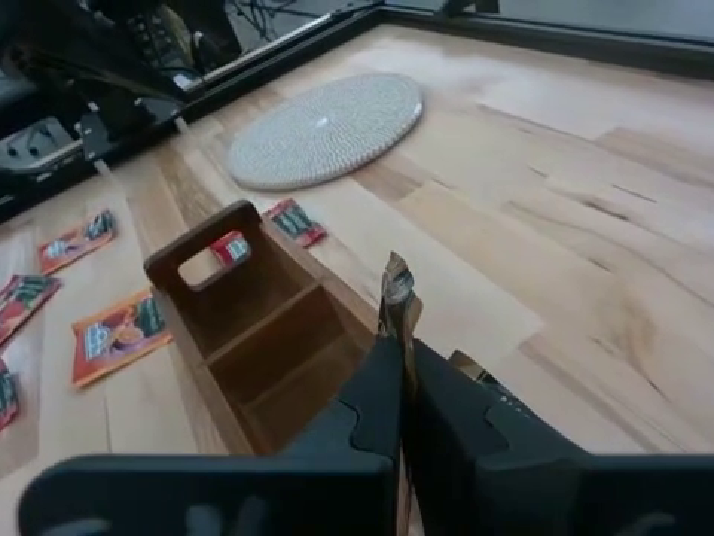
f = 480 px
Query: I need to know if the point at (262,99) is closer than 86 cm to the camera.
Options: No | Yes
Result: Yes
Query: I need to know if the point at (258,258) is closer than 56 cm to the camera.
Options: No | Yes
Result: Yes
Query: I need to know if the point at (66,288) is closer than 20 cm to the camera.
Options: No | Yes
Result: No
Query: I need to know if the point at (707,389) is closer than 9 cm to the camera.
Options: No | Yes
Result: No
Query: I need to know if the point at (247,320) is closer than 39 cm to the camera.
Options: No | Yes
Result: Yes
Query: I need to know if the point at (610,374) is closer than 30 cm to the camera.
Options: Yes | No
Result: Yes
